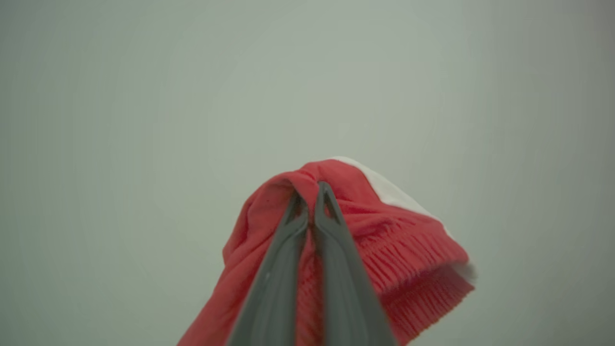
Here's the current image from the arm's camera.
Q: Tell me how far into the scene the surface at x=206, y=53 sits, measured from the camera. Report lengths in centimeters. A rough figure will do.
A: about 40 cm
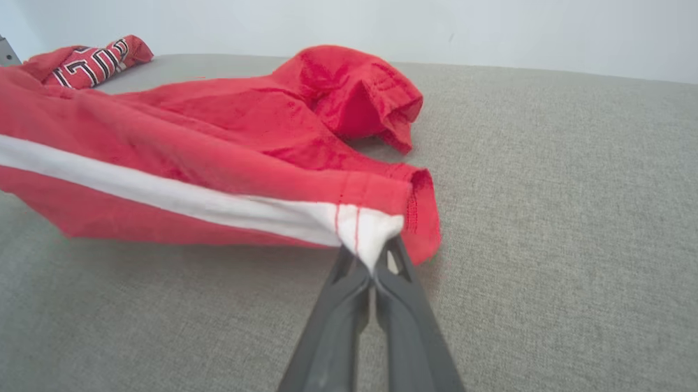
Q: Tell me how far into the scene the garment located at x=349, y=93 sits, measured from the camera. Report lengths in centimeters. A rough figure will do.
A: about 24 cm
